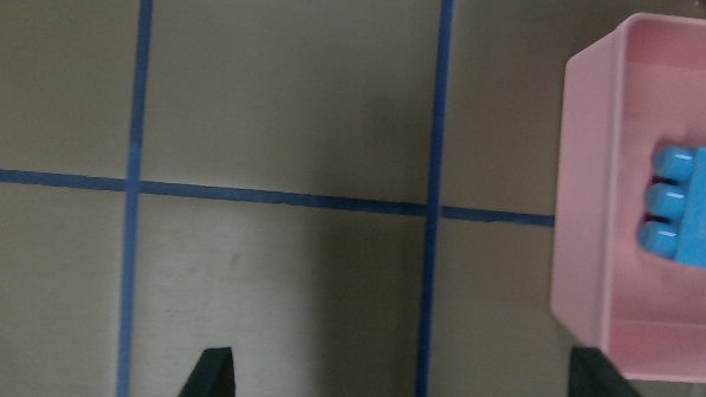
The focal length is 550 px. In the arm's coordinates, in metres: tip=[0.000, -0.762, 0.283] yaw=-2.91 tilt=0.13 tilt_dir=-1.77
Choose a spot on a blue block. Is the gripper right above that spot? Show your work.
Blue block: at (694, 195)
Going straight down, the gripper lands at: (362, 231)
Offset right in the image: about 0.260 m
Offset up in the image: about 0.024 m
Image right, in the arm's axes = (cos(yaw), sin(yaw)) = (cos(-2.91), sin(-2.91)) = (-0.973, -0.230)
Image up, in the arm's axes = (-sin(yaw), cos(yaw)) = (0.230, -0.973)
Move = offset right * image right + offset up * image up = 0.260 * (-0.973, -0.230) + 0.024 * (0.230, -0.973) = (-0.247, -0.083) m
Target = tip + move = (0.000, -0.762) + (-0.247, -0.083) = (-0.247, -0.845) m
Distance to move = sqrt((-0.247)^2 + (-0.083)^2) = 0.261 m
Lined up (within 0.02 m)? 0.261 >= 0.02, so no
